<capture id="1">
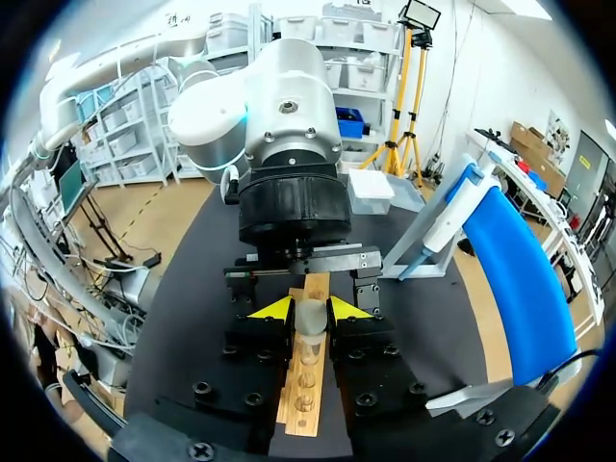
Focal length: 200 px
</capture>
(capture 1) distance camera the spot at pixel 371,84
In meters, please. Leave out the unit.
1.27
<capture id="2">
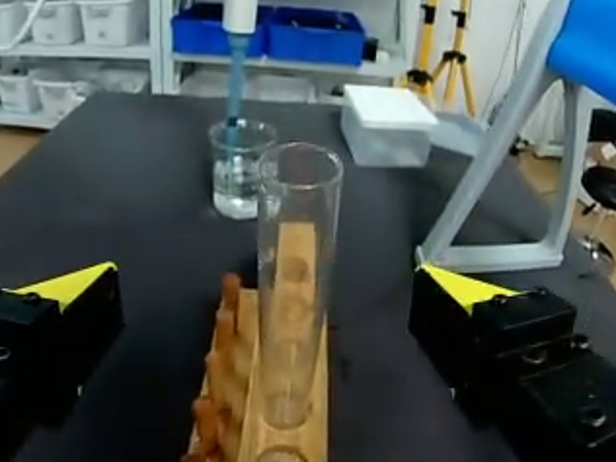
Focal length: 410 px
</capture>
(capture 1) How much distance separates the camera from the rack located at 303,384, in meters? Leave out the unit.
0.18
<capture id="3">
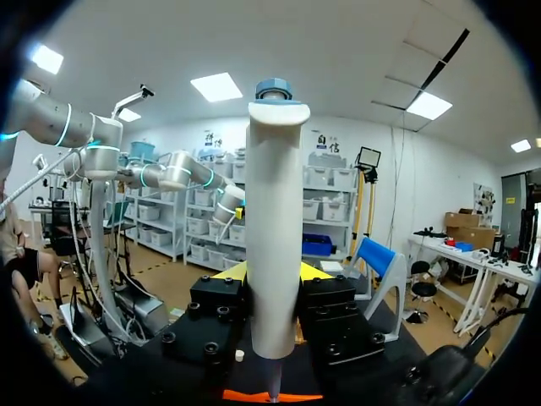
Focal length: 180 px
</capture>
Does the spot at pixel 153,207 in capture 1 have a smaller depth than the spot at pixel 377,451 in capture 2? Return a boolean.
false
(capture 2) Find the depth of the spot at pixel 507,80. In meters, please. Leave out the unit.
2.29
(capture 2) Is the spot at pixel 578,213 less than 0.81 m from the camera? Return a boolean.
false
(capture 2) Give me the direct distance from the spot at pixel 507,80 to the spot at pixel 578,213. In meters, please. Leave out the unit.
1.00
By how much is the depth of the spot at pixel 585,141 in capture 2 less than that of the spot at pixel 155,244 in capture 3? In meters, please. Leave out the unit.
2.35
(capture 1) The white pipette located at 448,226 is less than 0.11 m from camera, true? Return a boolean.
false
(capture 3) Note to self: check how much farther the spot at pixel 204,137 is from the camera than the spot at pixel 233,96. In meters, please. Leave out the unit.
0.75
